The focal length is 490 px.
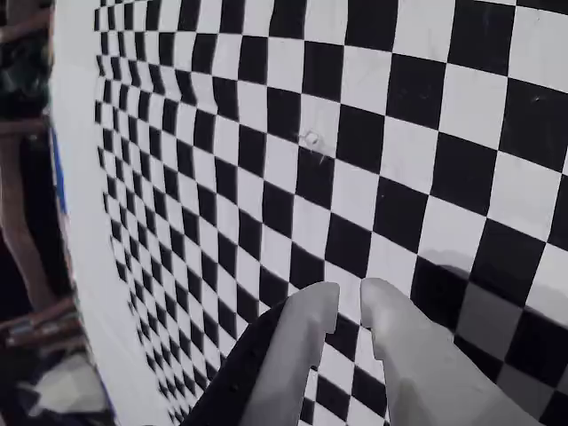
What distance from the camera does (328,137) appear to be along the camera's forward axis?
0.173 m

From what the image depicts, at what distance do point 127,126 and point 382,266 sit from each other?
0.240m

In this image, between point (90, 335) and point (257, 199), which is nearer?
point (257, 199)

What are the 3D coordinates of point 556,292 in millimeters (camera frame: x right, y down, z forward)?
(66, 23, 120)

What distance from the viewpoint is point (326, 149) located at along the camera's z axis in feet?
0.576

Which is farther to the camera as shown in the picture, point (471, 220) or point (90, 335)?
point (90, 335)

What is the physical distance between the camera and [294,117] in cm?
18.5

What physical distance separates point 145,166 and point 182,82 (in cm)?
9.1

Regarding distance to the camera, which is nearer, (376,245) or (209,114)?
(376,245)

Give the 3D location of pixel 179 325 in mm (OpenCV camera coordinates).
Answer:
(-102, 84, 334)

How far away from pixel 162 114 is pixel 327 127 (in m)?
0.143

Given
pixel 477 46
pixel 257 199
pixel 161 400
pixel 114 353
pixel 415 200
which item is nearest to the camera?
pixel 477 46

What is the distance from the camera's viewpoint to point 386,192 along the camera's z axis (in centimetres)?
15.9

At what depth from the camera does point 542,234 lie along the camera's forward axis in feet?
0.394

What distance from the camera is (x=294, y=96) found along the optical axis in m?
0.182

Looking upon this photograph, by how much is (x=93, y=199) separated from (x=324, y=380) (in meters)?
0.335

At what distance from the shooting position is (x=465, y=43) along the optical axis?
0.124 metres

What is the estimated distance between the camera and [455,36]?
12.6 cm

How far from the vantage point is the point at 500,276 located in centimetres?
13.3

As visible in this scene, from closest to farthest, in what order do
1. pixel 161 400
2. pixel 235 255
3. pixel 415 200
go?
pixel 415 200
pixel 235 255
pixel 161 400

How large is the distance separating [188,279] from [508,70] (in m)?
0.241

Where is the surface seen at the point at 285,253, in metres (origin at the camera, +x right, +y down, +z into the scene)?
(-0.015, 0.019, 0.208)

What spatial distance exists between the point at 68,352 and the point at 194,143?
1534mm
